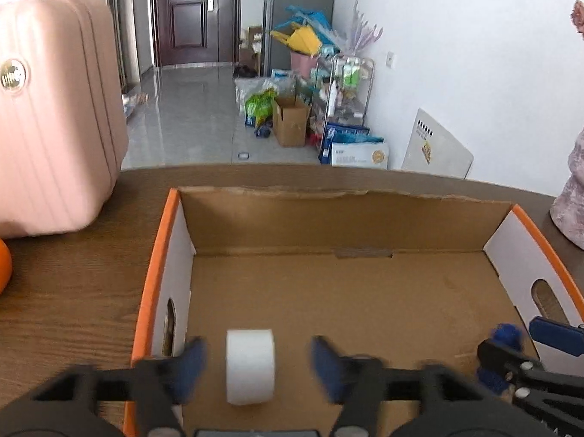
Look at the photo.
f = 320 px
The side of the image the white tape roll must move toward to reach the pink suitcase located at (x=22, y=117) is the left.
In image terms, the vertical direction the pink suitcase located at (x=22, y=117) must move to reach the white tape roll is down.
